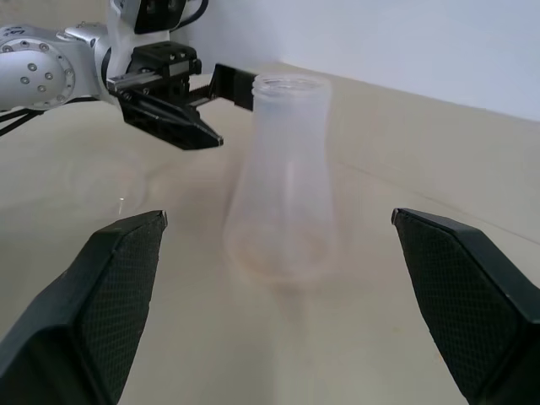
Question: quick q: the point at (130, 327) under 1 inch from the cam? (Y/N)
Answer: N.

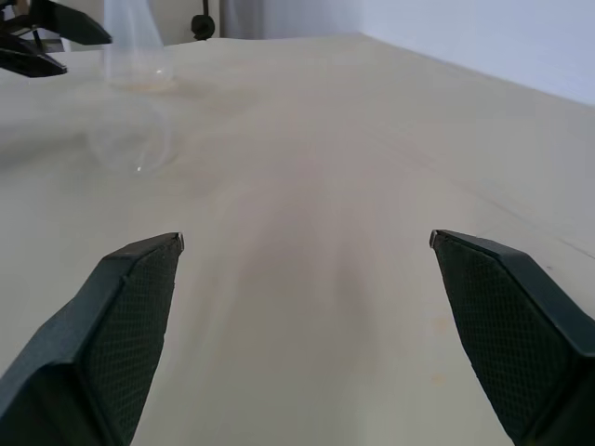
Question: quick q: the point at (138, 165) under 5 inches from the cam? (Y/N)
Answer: N.

